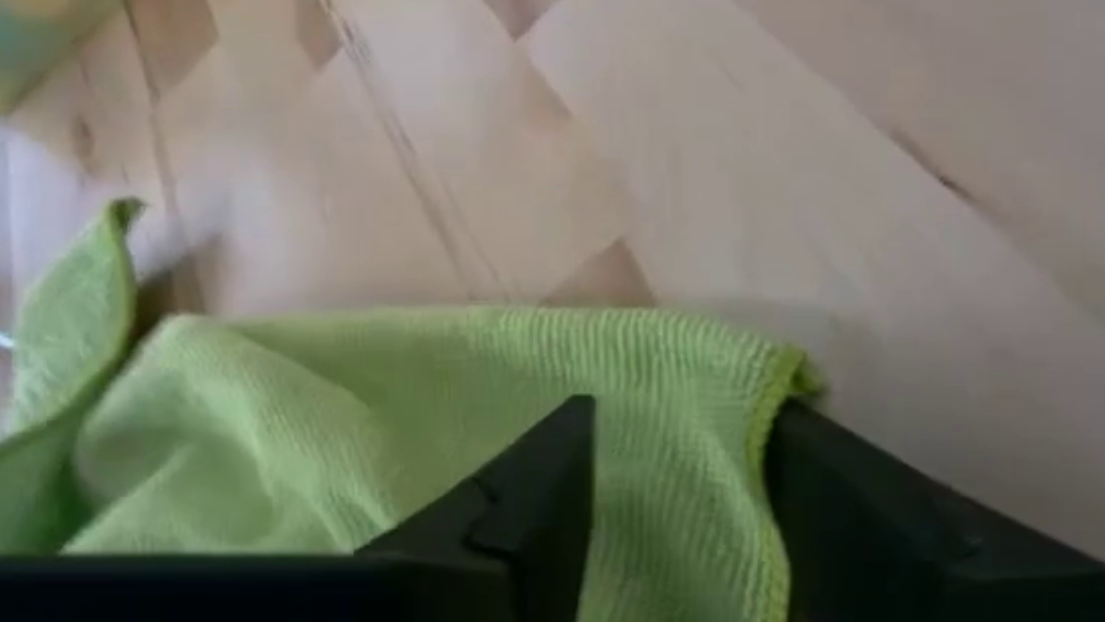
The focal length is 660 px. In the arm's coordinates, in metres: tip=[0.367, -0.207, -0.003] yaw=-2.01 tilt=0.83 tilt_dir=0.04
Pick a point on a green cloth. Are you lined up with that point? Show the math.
Green cloth: at (249, 435)
Where the gripper would land if lowered vertically: (694, 431)
Offset right in the image ≈ -0.098 m
Offset up in the image ≈ 0.006 m
Image right, in the arm's axes = (cos(yaw), sin(yaw)) = (cos(-2.01), sin(-2.01)) = (-0.425, -0.905)
Image up, in the arm's axes = (-sin(yaw), cos(yaw)) = (0.905, -0.425)
Move = offset right × image right + offset up × image up = -0.098 × (-0.425, -0.905) + 0.006 × (0.905, -0.425) = (0.047, 0.086) m
Target = tip + move = (0.367, -0.207) + (0.047, 0.086) = (0.414, -0.121) m
Distance to move = √(0.047² + 0.086²) = 0.098 m
Lined up (within 0.02 m)? 0.098 ≥ 0.02, so no
